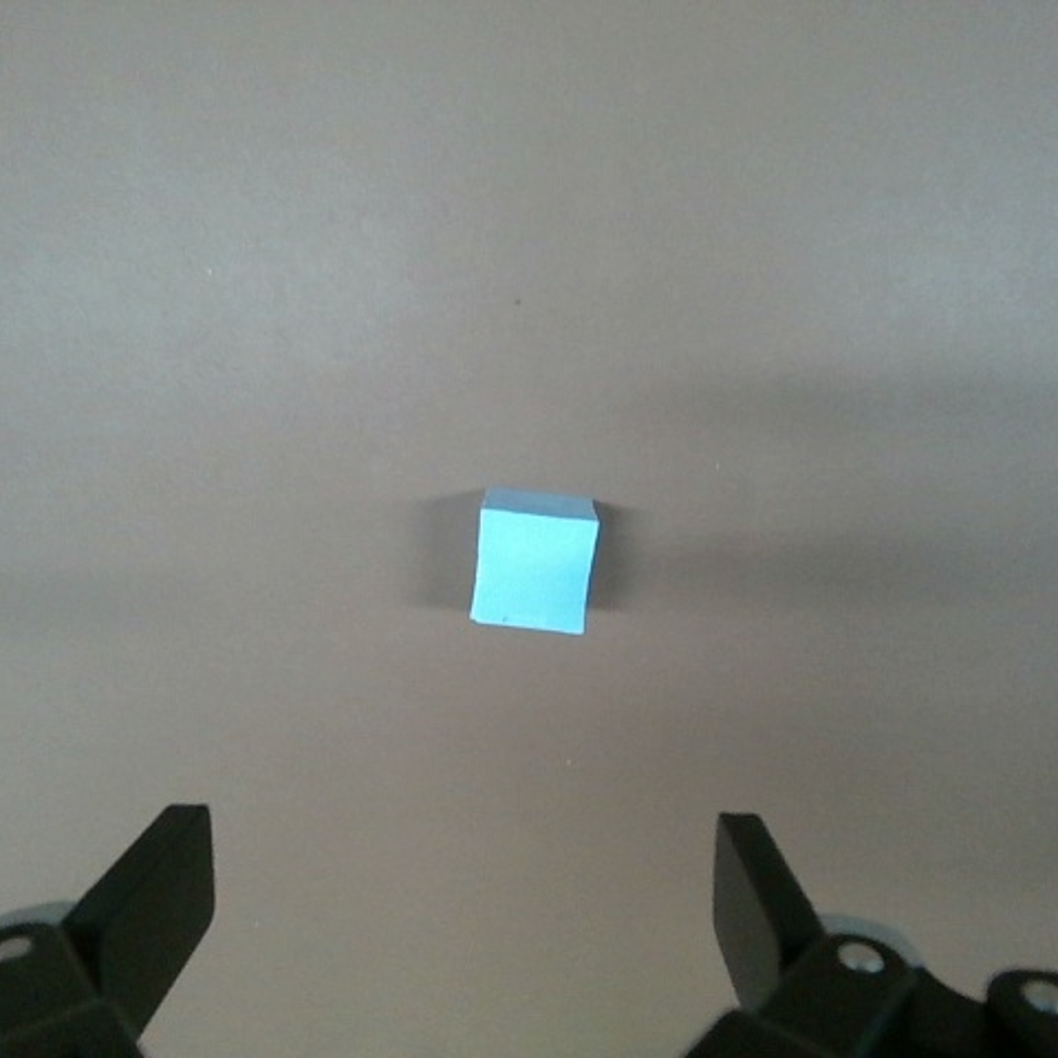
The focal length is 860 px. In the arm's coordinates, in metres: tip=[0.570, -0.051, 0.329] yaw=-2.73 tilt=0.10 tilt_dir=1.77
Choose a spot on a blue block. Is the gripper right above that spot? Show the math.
Blue block: pixel (538, 538)
Spot straight below the gripper: (509, 562)
Gap right in the image ≈ 0.016 m
Gap up in the image ≈ 0.012 m
Image right, in the arm's axes = (cos(yaw), sin(yaw)) = (cos(-2.73), sin(-2.73)) = (-0.916, -0.400)
Image up, in the arm's axes = (-sin(yaw), cos(yaw)) = (0.400, -0.916)
Move = gap right · image right + gap up · image up = 0.016 · (-0.916, -0.400) + 0.012 · (0.400, -0.916) = (-0.010, -0.017) m
Target = tip + move = (0.570, -0.051) + (-0.010, -0.017) = (0.560, -0.068) m
Length of the move = √((-0.010)² + (-0.017)²) = 0.01972 m
Lined up (within 0.02 m)? 0.01972 < 0.02, so yes
